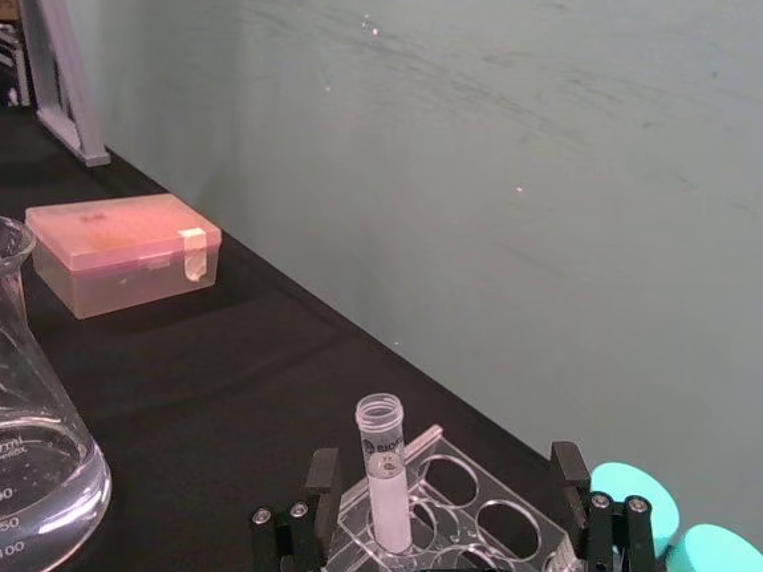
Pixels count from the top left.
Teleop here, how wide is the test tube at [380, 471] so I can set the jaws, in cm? Close to 1.6 centimeters.
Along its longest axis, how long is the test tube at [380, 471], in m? 0.068 meters end to end.
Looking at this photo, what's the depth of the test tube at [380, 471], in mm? It's roughly 205 millimeters from the lens.
